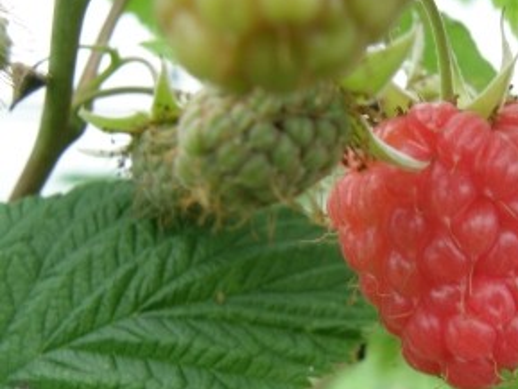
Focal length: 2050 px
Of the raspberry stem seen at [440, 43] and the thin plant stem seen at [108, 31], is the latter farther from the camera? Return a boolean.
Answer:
True
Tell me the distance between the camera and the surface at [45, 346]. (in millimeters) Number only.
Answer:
181
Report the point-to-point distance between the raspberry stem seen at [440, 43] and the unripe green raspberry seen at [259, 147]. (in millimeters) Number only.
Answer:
20
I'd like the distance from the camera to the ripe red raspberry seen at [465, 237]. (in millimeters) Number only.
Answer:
168
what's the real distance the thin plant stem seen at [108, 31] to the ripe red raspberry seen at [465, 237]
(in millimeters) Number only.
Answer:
54
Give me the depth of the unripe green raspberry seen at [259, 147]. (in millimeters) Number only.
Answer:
158
